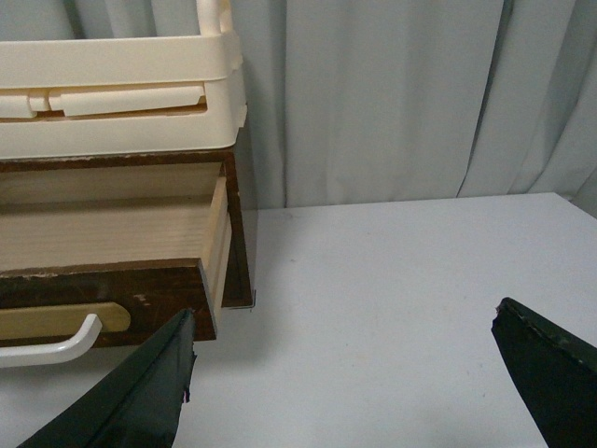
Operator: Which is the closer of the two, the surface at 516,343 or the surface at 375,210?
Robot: The surface at 516,343.
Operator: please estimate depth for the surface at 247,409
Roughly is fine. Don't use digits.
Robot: Fifteen inches.
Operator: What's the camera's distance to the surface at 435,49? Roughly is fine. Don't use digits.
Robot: Twenty-two inches.
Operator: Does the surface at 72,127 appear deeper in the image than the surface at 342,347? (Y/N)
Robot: N.
